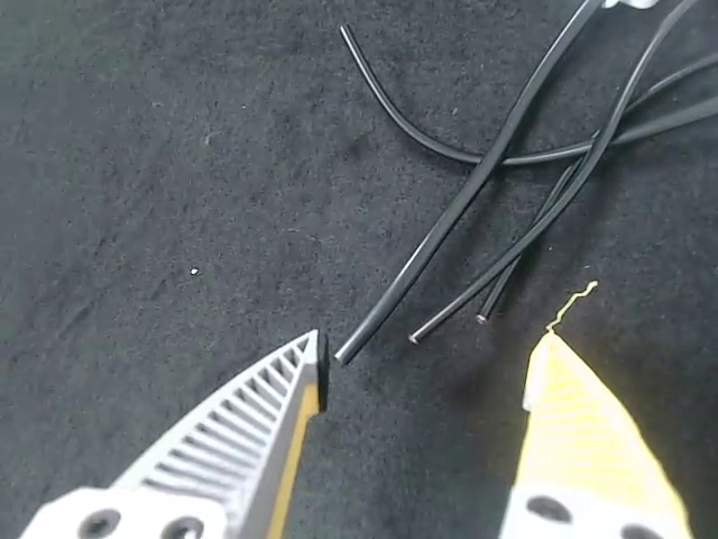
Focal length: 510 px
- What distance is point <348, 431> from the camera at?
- Depth: 15.1 centimeters.
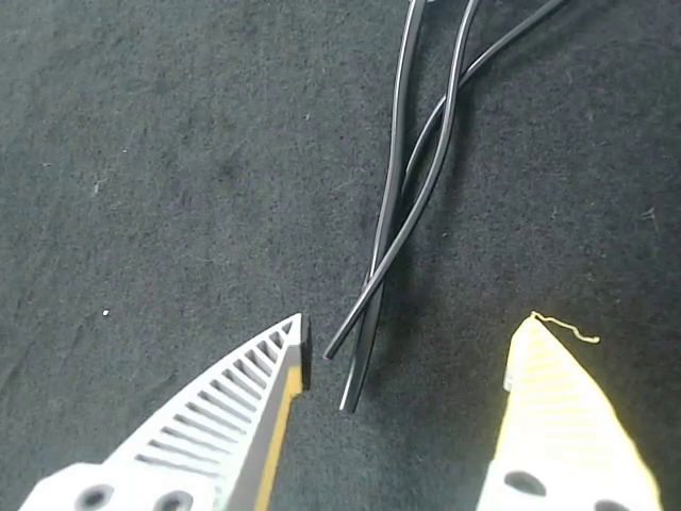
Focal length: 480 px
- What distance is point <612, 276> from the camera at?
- Depth: 13.4 centimeters.
